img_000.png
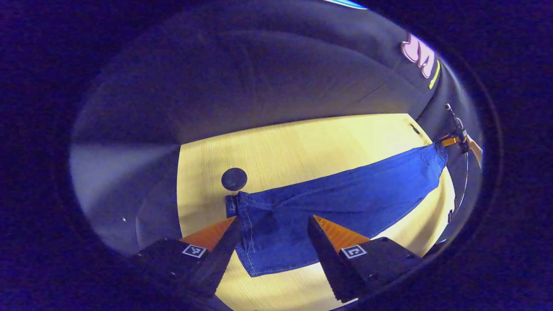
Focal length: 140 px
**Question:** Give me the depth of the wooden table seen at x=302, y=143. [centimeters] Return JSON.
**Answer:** {"estimate_cm": 35.1}

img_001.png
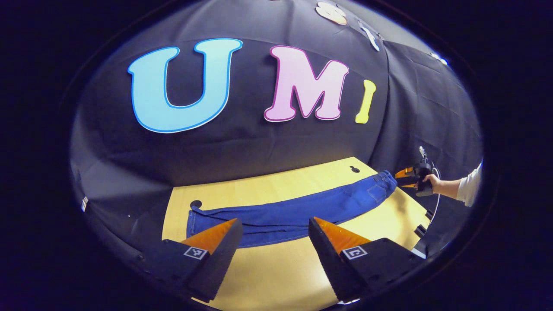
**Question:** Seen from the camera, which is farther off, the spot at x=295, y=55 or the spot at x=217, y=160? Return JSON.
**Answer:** {"estimate": "spot at x=217, y=160"}

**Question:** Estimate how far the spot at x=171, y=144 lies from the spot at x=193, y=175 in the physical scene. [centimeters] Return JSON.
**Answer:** {"estimate_cm": 19.4}

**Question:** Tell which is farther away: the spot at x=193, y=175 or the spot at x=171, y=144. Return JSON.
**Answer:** {"estimate": "spot at x=193, y=175"}

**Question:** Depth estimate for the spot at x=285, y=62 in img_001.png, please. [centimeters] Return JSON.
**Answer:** {"estimate_cm": 30.9}

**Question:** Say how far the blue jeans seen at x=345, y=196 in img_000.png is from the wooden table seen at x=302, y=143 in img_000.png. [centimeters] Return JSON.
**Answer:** {"estimate_cm": 18.4}

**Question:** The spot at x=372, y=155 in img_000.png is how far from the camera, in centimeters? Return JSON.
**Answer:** {"estimate_cm": 34.7}

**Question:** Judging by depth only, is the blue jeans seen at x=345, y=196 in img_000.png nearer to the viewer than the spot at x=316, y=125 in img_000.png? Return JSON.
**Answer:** {"estimate": true}

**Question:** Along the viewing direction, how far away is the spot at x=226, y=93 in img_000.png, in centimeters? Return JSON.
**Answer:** {"estimate_cm": 17.6}

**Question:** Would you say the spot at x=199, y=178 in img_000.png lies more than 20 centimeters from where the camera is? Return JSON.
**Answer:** {"estimate": true}

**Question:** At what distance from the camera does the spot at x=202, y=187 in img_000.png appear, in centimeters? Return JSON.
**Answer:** {"estimate_cm": 27.6}

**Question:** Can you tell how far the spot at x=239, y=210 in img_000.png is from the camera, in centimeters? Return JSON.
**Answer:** {"estimate_cm": 24.2}

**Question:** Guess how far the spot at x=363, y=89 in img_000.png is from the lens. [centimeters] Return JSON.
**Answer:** {"estimate_cm": 23.9}

